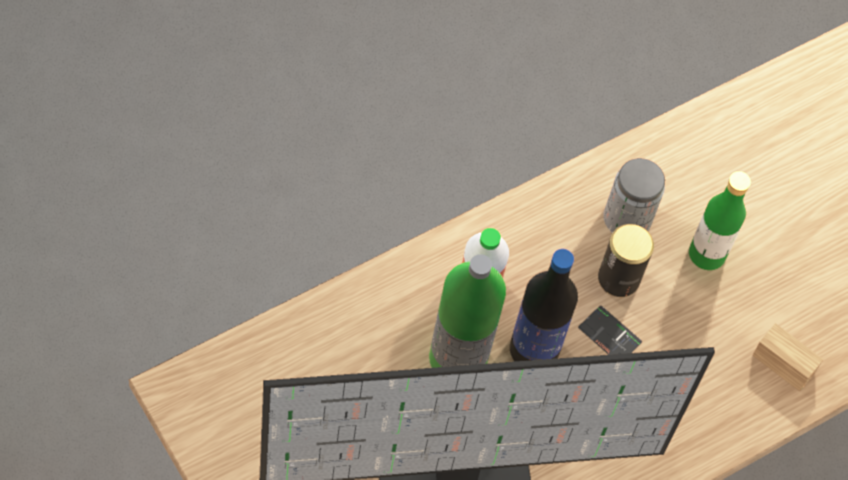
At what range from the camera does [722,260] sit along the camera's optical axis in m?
3.220

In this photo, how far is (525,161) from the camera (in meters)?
4.232

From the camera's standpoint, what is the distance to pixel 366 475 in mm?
2912

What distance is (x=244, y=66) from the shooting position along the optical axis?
427.8 cm

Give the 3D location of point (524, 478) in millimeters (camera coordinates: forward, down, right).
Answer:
(3046, 345, 145)

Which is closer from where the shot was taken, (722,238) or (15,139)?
(722,238)

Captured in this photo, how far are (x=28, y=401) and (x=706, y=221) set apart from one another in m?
1.425

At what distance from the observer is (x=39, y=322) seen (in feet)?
13.063

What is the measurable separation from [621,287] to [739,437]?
28.3 cm

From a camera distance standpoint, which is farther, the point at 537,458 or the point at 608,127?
the point at 608,127

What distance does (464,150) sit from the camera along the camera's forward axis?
423.2 cm

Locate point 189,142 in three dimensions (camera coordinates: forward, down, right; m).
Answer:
(4.187, -0.194, -0.466)

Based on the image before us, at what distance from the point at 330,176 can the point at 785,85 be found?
1.097 m

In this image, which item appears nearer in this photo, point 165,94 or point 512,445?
point 512,445

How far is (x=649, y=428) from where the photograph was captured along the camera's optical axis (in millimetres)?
2878

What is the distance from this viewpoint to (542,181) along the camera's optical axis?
10.783 ft

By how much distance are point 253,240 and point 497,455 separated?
4.288 ft

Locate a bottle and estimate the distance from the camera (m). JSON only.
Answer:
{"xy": [545, 311], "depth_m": 2.965}
